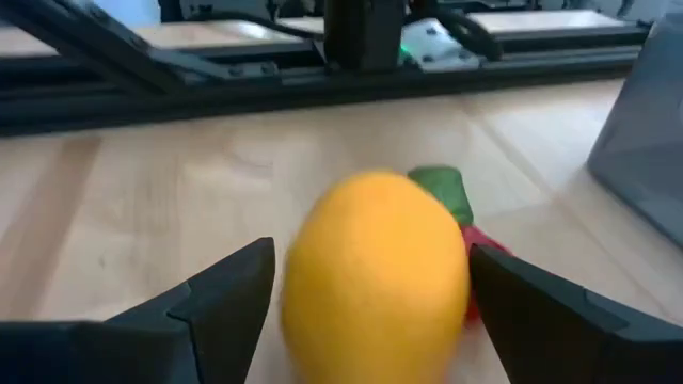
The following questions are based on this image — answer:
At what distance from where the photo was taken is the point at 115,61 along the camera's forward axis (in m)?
0.203

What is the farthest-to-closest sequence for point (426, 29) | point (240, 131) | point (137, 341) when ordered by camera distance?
point (426, 29)
point (240, 131)
point (137, 341)

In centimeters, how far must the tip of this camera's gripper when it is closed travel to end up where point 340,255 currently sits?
3.0

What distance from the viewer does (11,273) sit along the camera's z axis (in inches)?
5.30

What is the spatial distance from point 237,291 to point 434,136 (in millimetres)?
173

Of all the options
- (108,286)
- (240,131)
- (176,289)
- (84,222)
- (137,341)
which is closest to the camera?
(137,341)

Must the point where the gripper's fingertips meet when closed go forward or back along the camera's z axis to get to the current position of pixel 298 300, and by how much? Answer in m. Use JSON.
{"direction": "back", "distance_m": 0.025}

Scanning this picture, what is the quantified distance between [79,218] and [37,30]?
0.366 ft

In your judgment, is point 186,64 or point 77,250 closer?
point 77,250

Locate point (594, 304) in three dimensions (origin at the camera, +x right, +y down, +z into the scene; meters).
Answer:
(0.050, 0.022, 0.068)

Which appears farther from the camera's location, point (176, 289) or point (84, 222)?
point (84, 222)

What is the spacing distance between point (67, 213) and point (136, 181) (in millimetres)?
32

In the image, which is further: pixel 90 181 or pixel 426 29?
pixel 426 29

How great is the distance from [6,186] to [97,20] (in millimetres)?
100

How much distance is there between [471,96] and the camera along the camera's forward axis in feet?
0.848

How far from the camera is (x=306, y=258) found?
0.086 meters

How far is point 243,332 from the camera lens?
0.081 metres

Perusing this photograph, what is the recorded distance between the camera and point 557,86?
278mm

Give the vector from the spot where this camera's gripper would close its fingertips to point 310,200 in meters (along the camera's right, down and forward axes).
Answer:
(-0.027, -0.015, 0.062)

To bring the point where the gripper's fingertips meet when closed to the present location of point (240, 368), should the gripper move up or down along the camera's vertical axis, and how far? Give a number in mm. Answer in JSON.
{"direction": "down", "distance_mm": 22}

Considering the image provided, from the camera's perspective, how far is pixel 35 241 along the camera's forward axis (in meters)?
0.146

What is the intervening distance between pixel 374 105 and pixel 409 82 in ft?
0.098

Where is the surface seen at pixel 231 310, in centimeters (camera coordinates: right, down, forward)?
(-2.4, 2.5, 7.3)

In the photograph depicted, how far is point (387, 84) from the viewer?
239 millimetres

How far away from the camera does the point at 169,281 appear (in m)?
0.135

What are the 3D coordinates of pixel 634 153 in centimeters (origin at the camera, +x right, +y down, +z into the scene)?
(14.4, -2.0, 16.9)

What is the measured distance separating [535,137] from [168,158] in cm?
22.3
